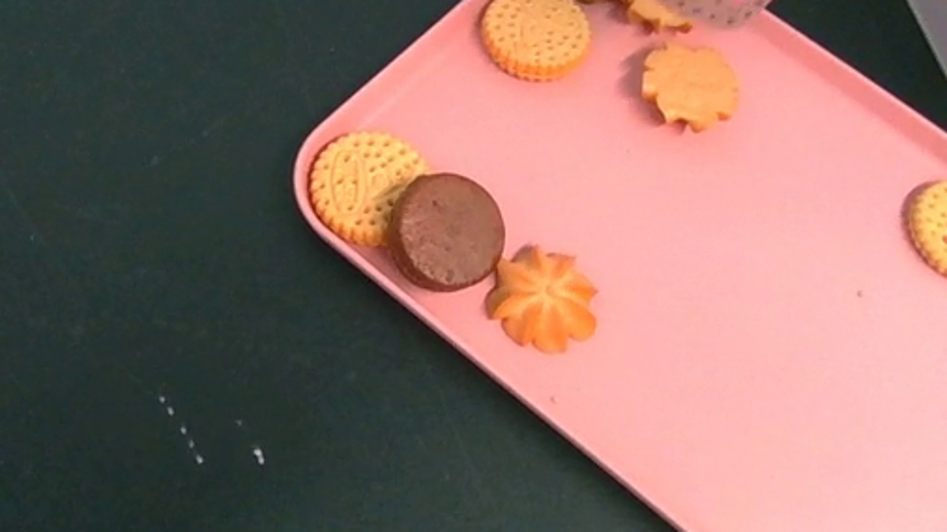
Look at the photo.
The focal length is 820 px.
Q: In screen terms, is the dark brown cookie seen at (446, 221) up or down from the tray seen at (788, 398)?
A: up
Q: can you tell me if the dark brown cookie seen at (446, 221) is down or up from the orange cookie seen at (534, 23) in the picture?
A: down
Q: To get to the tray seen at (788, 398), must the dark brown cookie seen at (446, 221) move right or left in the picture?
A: right
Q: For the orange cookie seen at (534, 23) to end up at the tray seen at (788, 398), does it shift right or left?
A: right
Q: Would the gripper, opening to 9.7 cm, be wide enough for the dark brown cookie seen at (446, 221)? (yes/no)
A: yes
